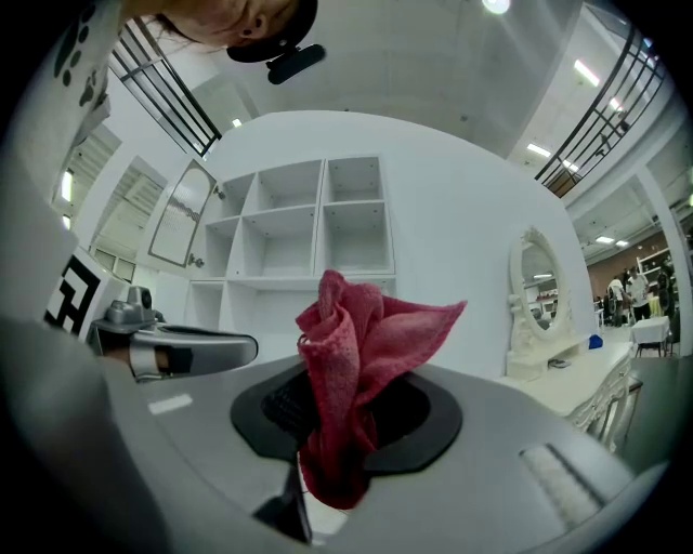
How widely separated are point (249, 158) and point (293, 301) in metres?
1.270

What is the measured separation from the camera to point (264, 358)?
27.48 inches

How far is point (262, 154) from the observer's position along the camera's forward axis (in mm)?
1059

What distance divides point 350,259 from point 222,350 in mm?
672

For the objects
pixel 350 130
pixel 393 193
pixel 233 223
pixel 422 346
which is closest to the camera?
pixel 422 346

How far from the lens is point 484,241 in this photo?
0.752 m

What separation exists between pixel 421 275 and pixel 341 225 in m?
0.445

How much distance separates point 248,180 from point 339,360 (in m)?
1.062

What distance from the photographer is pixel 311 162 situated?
27.55 inches

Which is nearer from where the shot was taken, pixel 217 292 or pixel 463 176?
pixel 217 292

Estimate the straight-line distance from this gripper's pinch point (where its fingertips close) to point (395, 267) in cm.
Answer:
44.2

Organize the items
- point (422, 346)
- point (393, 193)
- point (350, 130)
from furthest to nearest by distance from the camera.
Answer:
point (350, 130), point (393, 193), point (422, 346)

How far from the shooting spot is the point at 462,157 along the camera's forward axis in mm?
920

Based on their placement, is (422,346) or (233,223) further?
(233,223)

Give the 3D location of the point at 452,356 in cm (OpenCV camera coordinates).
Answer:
(47.6, 38.0, 63.6)

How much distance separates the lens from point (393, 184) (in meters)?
0.873

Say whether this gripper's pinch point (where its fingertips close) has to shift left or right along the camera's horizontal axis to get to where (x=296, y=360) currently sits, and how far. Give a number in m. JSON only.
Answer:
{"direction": "left", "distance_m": 0.024}

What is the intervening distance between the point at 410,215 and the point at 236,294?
0.926m

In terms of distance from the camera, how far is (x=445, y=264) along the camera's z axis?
0.740m

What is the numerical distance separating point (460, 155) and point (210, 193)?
5.522 ft

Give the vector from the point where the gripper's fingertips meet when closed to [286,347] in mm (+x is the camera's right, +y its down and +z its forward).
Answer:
(-290, 295, 603)

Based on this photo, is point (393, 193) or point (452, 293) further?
point (393, 193)

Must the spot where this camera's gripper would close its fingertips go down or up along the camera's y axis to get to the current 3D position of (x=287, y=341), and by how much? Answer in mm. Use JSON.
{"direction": "down", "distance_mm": 265}

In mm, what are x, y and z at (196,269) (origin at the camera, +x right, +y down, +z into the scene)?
(-754, -23, 636)

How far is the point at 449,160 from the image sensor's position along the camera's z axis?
910 mm

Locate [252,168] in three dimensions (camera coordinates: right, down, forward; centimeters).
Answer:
(-73.8, -81.8, 101.9)

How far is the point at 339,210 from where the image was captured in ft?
2.098
